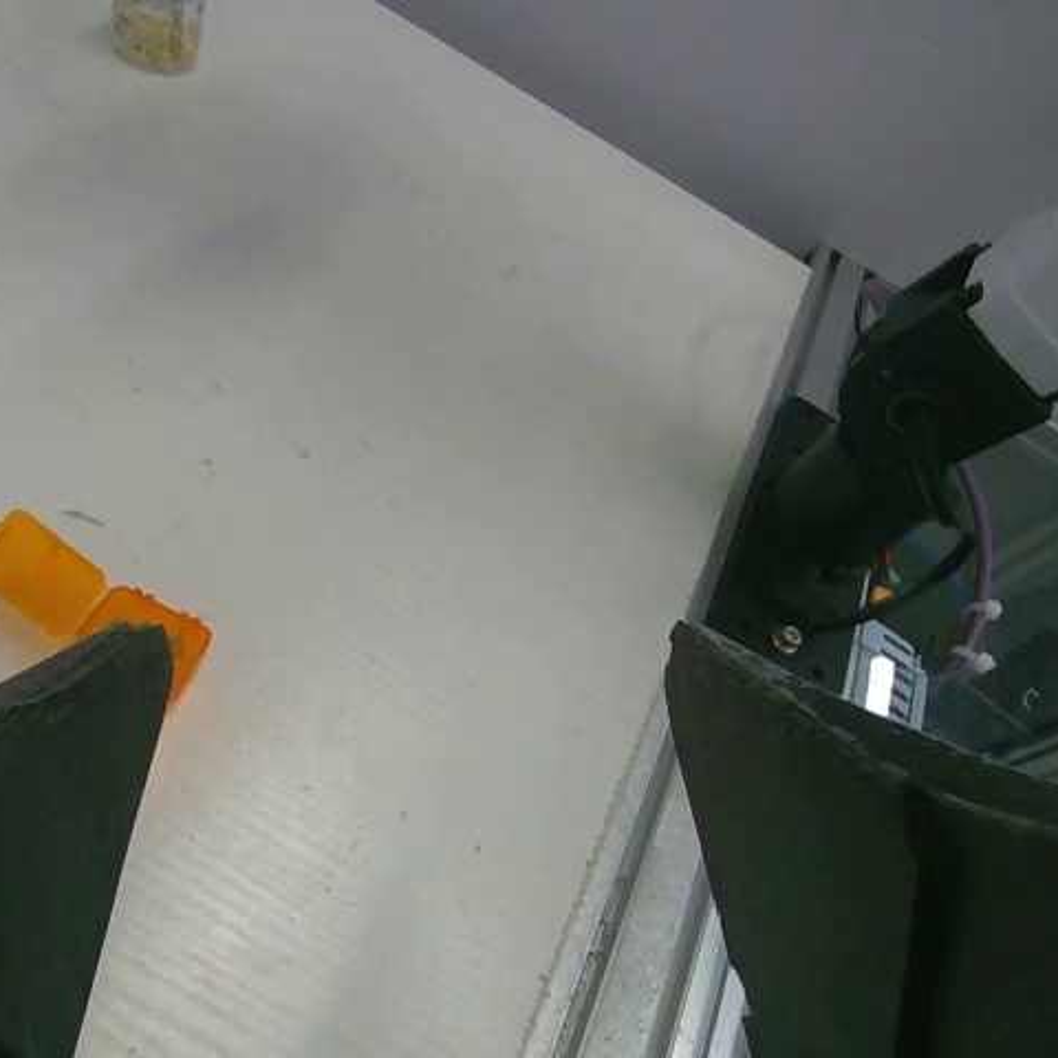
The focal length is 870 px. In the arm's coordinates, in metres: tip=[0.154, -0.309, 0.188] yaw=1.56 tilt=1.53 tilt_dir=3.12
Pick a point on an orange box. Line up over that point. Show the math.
Orange box: pixel (25, 563)
Going straight down, the gripper lands at: (250, 894)
Error right in the picture ≈ -0.091 m
Error up in the picture ≈ 0.084 m
Picture right, in the arm's axes = (cos(yaw), sin(yaw)) = (cos(1.56), sin(1.56)) = (0.011, 1.000)
Picture up, in the arm's axes = (-sin(yaw), cos(yaw)) = (-1.000, 0.011)
Move = error right · picture right + error up · picture up = -0.091 · (0.011, 1.000) + 0.084 · (-1.000, 0.011) = (-0.085, -0.090) m
New position = tip + move = (0.154, -0.309) + (-0.085, -0.090) = (0.069, -0.399) m
Distance to move = √((-0.085)² + (-0.090)²) = 0.124 m
Lined up before moving (within 0.02 m)? 0.124 ≥ 0.02, so no
